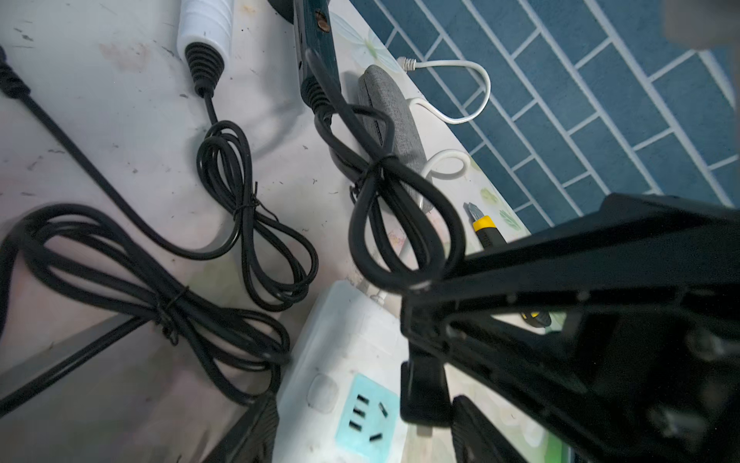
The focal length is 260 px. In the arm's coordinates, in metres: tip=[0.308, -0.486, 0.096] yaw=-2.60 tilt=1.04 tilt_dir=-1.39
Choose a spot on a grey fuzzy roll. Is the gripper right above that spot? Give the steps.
Grey fuzzy roll: pixel (402, 128)
Spot straight below the gripper: (315, 393)
Error right in the image ~ 0.060 m
Error up in the image ~ 0.197 m
Image right, in the arm's axes = (cos(yaw), sin(yaw)) = (cos(-2.60), sin(-2.60)) = (-0.857, -0.516)
Image up, in the arm's axes = (-sin(yaw), cos(yaw)) = (0.516, -0.857)
Move = error right * image right + error up * image up = 0.060 * (-0.857, -0.516) + 0.197 * (0.516, -0.857) = (0.050, -0.200) m
Goal = tip + move = (0.308, -0.486) + (0.050, -0.200) = (0.358, -0.686) m
Distance to move = sqrt(0.050**2 + (-0.200)**2) = 0.206 m
Lined up (within 0.02 m)? 0.206 >= 0.02, so no
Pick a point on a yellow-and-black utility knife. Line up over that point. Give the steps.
Yellow-and-black utility knife: pixel (487, 230)
Spot straight below the gripper: (315, 393)
Error right in the image ~ 0.215 m
Error up in the image ~ 0.161 m
Image right, in the arm's axes = (cos(yaw), sin(yaw)) = (cos(-2.60), sin(-2.60)) = (-0.857, -0.516)
Image up, in the arm's axes = (-sin(yaw), cos(yaw)) = (0.516, -0.857)
Move = error right * image right + error up * image up = 0.215 * (-0.857, -0.516) + 0.161 * (0.516, -0.857) = (-0.101, -0.249) m
Goal = tip + move = (0.308, -0.486) + (-0.101, -0.249) = (0.207, -0.735) m
Distance to move = sqrt((-0.101)**2 + (-0.249)**2) = 0.269 m
Lined up before the move (within 0.02 m)? 0.269 >= 0.02, so no
